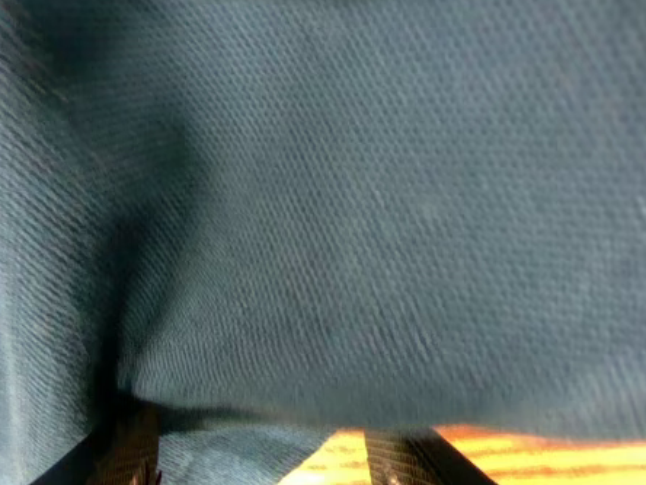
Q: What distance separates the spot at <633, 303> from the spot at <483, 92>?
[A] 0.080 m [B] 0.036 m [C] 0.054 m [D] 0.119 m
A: B
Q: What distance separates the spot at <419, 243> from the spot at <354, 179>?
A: 0.014 m
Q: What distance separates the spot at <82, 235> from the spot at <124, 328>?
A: 0.020 m
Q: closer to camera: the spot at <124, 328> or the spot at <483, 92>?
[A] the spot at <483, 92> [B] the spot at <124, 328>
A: A
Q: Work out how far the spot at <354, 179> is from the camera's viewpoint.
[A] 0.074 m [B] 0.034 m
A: A
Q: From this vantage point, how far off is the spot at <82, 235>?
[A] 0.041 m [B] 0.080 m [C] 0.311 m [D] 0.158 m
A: B
